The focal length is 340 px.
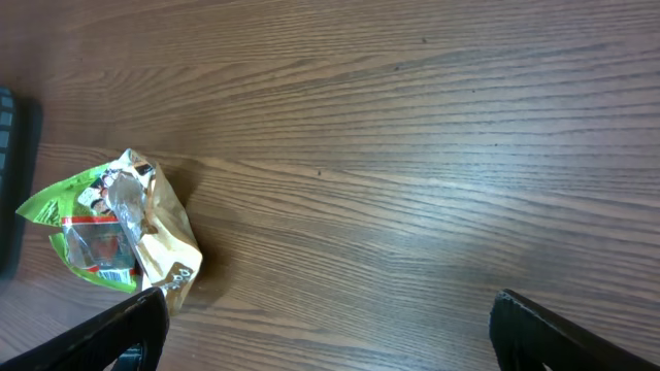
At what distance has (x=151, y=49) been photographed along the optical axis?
487 mm

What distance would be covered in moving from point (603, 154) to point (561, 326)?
25.5 cm

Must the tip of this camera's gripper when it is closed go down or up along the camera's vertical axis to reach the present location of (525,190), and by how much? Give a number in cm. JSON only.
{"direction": "up", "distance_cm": 3.0}

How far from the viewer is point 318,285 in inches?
13.69

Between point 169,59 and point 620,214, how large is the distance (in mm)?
532

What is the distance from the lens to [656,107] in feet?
0.805

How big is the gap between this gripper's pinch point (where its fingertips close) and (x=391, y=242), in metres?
0.234

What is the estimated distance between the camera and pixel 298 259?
1.179ft

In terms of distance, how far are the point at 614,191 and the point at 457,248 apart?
12.3 cm

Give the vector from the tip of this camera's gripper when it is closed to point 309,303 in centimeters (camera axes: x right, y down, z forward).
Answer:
(-1.8, 9.1, 25.5)

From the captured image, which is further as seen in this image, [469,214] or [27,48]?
[27,48]

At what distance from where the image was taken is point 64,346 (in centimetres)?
6.2

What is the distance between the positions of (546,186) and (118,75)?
58.4 cm

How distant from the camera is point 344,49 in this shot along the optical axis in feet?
1.165

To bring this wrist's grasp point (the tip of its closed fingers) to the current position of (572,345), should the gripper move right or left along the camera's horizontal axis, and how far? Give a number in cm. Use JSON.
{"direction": "right", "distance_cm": 4.8}

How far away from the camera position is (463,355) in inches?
11.26

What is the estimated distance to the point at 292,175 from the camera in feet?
1.214

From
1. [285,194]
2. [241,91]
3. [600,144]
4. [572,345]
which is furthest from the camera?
[241,91]

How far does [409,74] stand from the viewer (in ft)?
1.063

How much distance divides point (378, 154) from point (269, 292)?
0.193 metres

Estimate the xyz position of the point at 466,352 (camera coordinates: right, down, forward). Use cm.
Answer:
(12.0, 14.6, 28.5)

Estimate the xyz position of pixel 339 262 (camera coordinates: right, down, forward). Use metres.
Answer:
(0.013, 0.080, 0.340)

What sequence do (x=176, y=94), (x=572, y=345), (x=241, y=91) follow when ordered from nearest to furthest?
1. (x=572, y=345)
2. (x=241, y=91)
3. (x=176, y=94)

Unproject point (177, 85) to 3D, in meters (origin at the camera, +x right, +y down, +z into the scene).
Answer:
(-0.205, -0.136, 0.457)

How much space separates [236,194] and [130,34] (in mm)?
329

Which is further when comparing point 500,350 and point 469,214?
point 469,214

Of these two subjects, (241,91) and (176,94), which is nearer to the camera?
(241,91)
